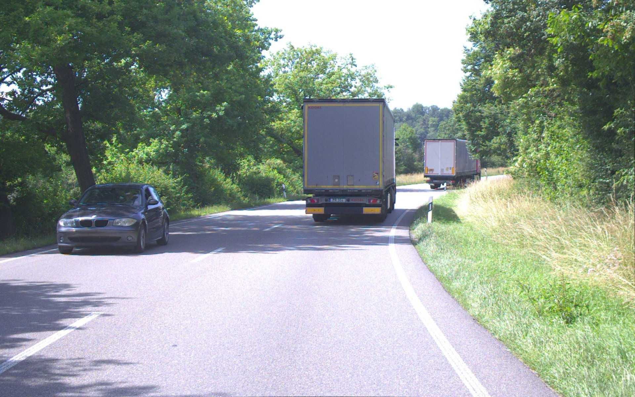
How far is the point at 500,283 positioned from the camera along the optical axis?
586 inches

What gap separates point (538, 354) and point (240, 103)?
46557 mm

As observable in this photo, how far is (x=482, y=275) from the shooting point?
16.1 meters

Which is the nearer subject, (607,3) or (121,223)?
(607,3)

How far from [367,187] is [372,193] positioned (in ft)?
0.82

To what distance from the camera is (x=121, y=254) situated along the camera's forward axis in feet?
73.9

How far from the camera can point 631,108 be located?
2631 cm

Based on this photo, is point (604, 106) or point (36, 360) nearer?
point (36, 360)

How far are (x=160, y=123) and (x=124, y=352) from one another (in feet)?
141

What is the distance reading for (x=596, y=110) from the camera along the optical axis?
29865mm

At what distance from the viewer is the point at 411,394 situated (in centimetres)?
807

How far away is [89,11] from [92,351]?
18200 millimetres

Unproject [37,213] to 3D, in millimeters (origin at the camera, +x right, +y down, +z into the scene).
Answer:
(-7566, 527, 30877)

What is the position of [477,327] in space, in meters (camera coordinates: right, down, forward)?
(1.68, 1.38, 11.81)

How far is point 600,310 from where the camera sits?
1179 cm

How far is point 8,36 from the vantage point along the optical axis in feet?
94.9

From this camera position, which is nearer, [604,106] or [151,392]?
[151,392]

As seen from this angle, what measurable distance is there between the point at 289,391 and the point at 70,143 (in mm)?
32813

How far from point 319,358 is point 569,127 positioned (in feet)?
91.3

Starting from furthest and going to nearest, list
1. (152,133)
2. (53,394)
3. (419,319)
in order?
(152,133) → (419,319) → (53,394)

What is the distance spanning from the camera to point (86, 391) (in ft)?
26.7

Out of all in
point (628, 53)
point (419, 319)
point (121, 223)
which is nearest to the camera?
point (419, 319)

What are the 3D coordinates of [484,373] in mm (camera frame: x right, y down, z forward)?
(1340, 1407, 8999)
